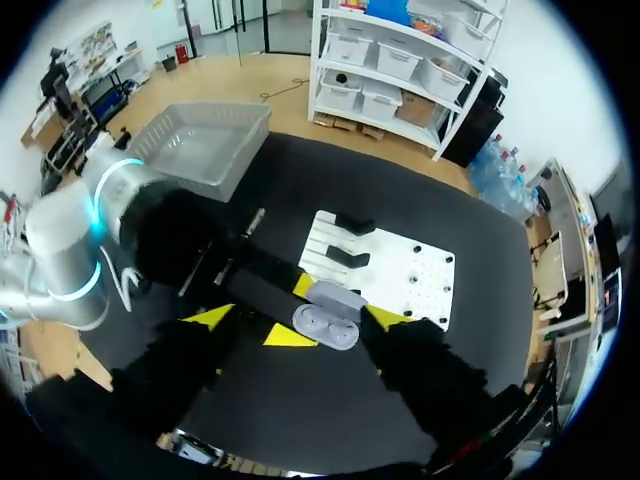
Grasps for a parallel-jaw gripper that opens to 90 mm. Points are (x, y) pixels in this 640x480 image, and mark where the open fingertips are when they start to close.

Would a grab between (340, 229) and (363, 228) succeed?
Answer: No

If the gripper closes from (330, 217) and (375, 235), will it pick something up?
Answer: Yes

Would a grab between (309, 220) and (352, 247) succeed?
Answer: No

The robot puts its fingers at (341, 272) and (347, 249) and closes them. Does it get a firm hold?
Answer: Yes

